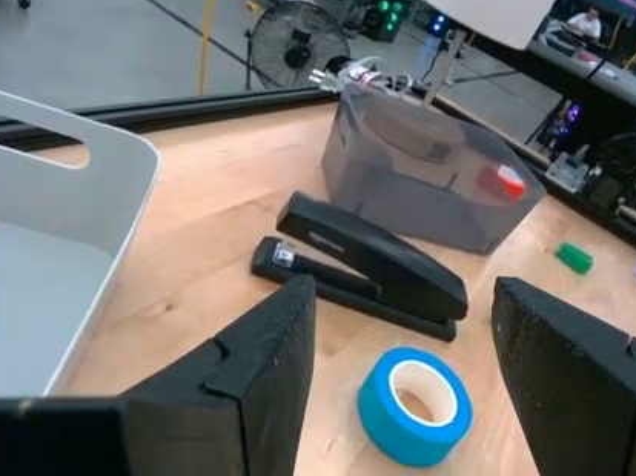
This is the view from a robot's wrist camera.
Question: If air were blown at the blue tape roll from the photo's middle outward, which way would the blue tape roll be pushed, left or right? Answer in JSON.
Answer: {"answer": "right"}

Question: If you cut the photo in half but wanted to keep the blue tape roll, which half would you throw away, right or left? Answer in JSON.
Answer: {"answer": "left"}

